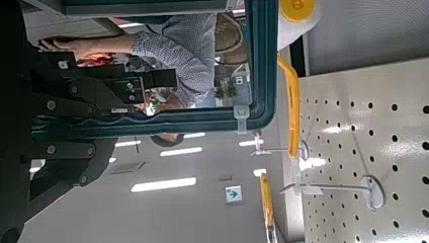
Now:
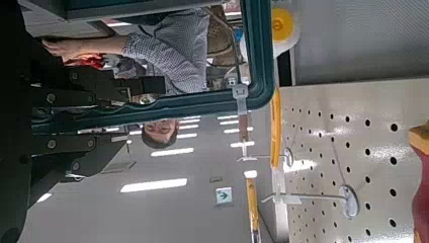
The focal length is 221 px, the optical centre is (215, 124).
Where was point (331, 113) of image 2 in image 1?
[351, 101]
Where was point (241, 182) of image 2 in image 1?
[250, 181]
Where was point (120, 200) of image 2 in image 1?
[130, 200]
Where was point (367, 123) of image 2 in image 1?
[394, 107]
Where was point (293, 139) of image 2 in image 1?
[309, 131]
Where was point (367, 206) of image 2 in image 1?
[395, 196]
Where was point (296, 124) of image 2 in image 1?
[312, 115]
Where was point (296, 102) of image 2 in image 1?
[312, 93]
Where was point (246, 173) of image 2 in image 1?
[255, 172]
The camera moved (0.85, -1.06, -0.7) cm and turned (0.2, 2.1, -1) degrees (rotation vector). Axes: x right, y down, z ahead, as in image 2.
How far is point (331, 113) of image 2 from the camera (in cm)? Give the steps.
In image 1: (351, 101)
Lens distortion: small
Corrected for the turn = (351, 101) rotated by (-0.2, -2.1, 1) degrees = (340, 105)
Parallax in x = 340 − 331 = 9 px, too small to triangulate
Estimated depth ≈ 26.8 cm
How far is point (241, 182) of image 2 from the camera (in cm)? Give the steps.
In image 1: (250, 181)
Lens distortion: small
Corrected for the turn = (250, 181) rotated by (-0.2, -2.1, 1) degrees = (241, 182)
Parallax in x = 241 − 241 = 0 px, too small to triangulate
Estimated depth ≈ 327.8 cm
